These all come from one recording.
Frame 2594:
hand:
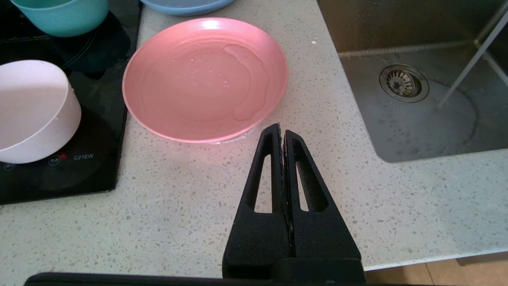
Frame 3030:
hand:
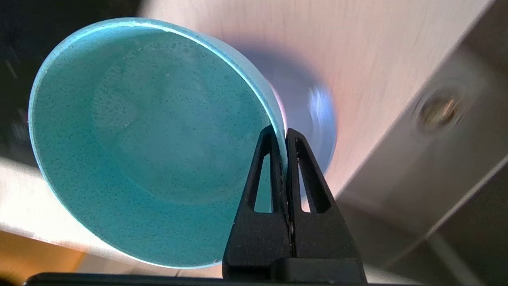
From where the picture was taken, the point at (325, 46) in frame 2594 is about 384 millimetres away.
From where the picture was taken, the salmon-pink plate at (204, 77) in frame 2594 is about 364 millimetres away.
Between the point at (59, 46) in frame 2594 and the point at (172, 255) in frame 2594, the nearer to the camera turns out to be the point at (172, 255) in frame 2594.
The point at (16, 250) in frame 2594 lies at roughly 255 millimetres from the camera.
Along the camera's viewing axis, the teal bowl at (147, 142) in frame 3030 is 189 millimetres out.
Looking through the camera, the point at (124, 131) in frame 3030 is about 183 millimetres away.
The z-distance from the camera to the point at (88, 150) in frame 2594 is 304 millimetres.
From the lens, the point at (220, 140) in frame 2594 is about 270 millimetres away.
